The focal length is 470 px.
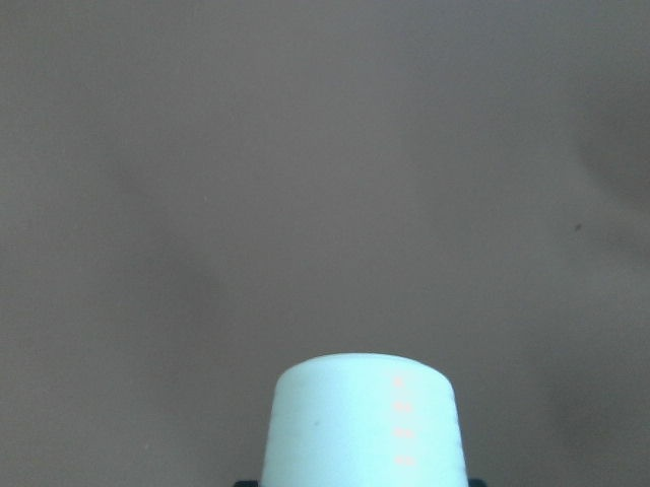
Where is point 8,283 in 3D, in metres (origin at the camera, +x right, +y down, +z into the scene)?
(-0.192, 0.023, 0.286)

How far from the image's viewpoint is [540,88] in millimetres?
285

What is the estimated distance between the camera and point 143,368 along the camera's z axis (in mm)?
289

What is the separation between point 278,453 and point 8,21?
0.976 ft

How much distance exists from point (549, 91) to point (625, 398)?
7.74 inches

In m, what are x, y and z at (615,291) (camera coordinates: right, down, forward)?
(0.180, 0.028, 0.292)

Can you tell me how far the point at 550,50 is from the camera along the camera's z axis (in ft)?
0.932

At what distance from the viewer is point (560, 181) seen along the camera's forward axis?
28.8 centimetres

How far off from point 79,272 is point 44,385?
7.3 centimetres

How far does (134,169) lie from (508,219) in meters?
0.228

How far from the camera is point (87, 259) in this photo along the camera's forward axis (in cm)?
28.6

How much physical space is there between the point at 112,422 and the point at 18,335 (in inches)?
3.07

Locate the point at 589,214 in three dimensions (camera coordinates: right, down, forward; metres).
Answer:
(0.162, -0.019, 0.289)

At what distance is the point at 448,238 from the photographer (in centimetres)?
28.9

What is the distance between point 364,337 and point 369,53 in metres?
0.172

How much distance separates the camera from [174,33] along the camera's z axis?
0.279m

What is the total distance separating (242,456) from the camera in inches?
11.52

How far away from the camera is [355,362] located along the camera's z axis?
131 mm
